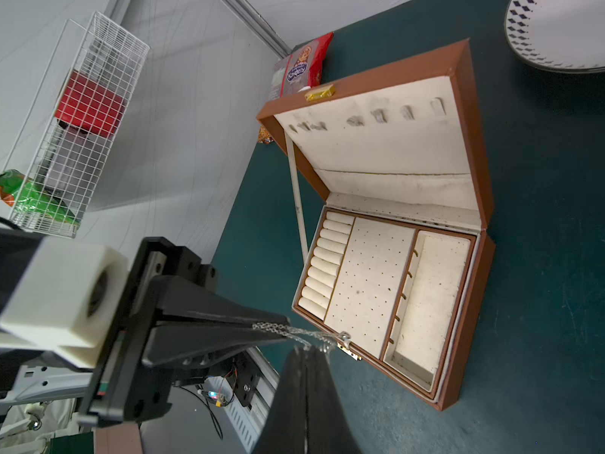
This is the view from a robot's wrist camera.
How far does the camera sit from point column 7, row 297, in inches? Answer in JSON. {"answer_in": 3.3}
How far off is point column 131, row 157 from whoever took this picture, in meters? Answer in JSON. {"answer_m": 0.622}
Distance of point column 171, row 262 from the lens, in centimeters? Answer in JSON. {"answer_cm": 17.7}
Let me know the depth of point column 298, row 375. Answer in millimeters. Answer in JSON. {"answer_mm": 78}
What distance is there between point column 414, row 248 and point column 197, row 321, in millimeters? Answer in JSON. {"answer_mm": 249}
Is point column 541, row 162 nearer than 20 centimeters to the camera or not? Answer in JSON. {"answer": false}
